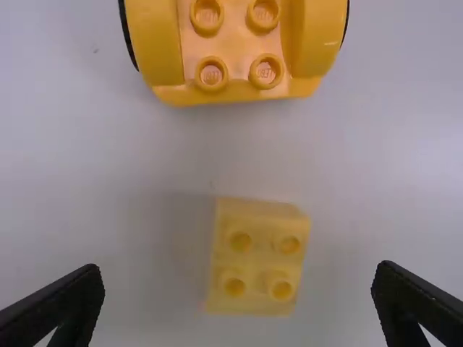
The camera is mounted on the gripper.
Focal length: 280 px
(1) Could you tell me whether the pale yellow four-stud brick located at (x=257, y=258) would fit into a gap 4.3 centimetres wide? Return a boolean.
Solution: true
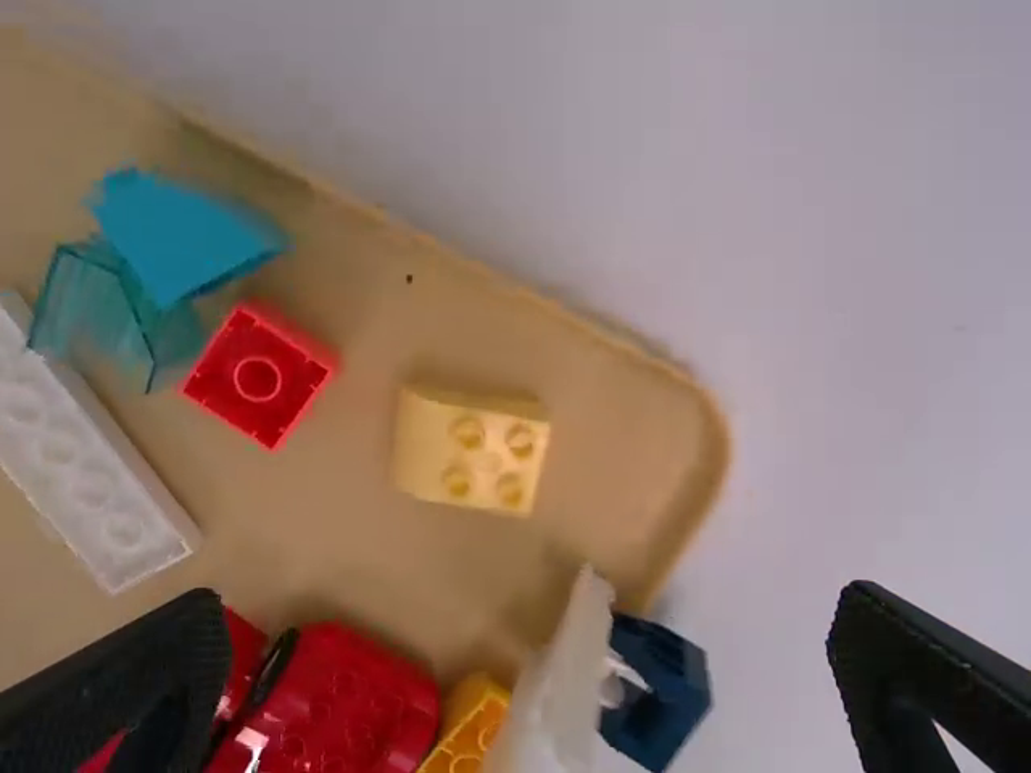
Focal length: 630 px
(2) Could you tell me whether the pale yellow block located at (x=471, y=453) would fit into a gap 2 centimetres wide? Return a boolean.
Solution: false
